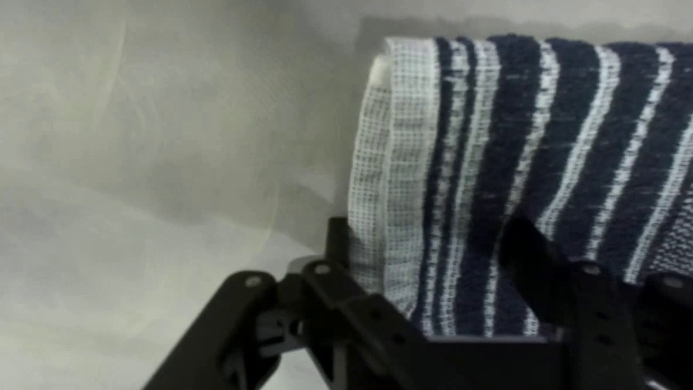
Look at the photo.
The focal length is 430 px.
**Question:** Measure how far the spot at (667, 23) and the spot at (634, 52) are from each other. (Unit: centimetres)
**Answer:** 2.3 cm.

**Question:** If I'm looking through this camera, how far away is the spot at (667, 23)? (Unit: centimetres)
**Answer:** 14.0 cm.

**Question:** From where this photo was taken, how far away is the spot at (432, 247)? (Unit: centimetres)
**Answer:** 15.6 cm.

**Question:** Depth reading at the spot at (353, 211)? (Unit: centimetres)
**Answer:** 15.1 cm.

